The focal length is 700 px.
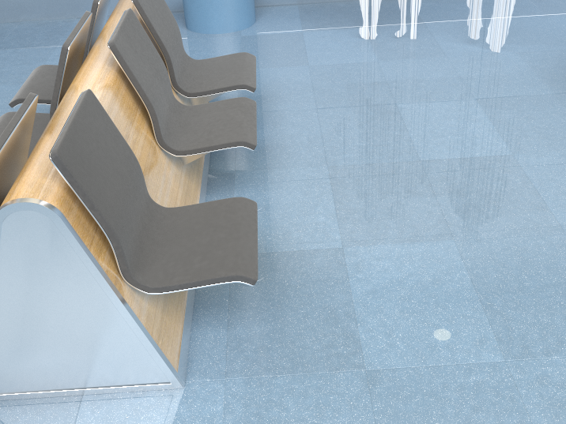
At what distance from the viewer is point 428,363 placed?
2.47m

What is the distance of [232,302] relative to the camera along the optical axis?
2.81m

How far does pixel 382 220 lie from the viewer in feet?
10.6

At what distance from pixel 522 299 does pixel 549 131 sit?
1523mm

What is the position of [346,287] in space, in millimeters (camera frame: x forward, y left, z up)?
(2849, -258, -308)

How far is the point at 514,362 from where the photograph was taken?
8.06ft

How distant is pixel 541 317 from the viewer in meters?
2.64

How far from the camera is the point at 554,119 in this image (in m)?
4.03

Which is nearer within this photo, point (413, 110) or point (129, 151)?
point (129, 151)

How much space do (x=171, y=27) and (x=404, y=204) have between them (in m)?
1.60

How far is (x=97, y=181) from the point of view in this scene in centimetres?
221

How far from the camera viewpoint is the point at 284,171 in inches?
145

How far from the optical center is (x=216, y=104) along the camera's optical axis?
3483mm

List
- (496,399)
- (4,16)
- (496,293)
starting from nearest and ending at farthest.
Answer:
(496,399) → (496,293) → (4,16)

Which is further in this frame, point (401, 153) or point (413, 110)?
point (413, 110)

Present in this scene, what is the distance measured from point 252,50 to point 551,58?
2.13m

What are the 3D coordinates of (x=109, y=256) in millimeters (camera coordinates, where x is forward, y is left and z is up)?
(2256, 557, -142)

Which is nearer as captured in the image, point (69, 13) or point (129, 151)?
point (129, 151)

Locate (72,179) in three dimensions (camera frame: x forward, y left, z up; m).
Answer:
(2.07, 0.62, 0.10)

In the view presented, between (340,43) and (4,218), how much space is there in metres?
3.72

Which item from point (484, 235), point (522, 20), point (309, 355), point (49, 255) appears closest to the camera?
point (49, 255)

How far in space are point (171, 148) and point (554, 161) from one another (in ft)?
6.46

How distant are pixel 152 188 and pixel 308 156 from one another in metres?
1.18
